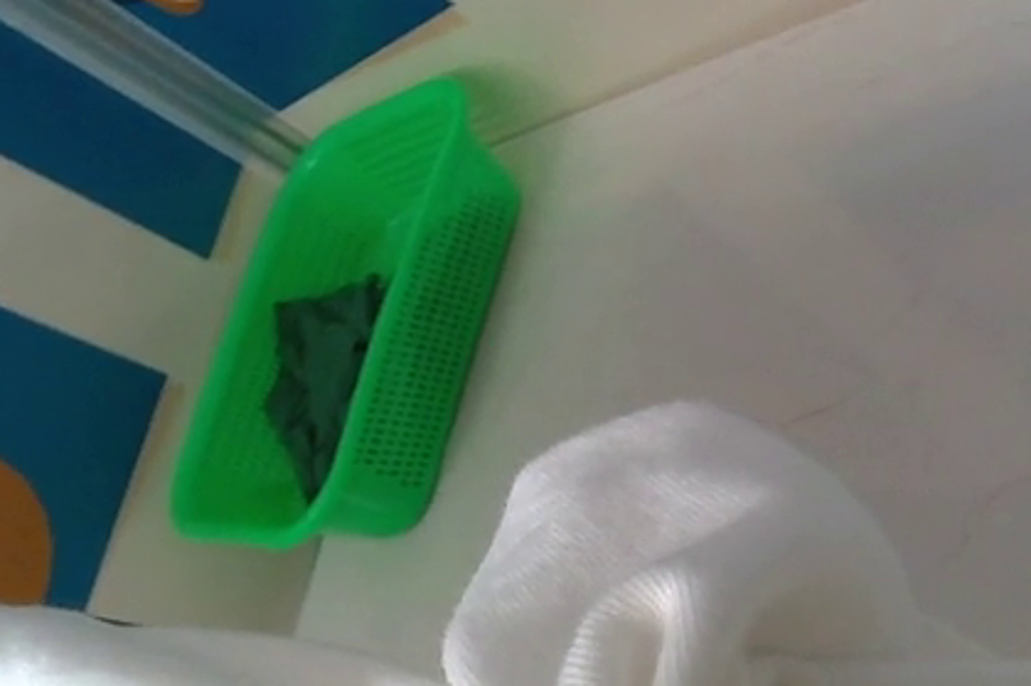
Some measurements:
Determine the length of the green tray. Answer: The true length of the green tray, not its pixel size, is 14.3 in.
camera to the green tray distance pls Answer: The camera sees the green tray at a depth of 34.4 in.
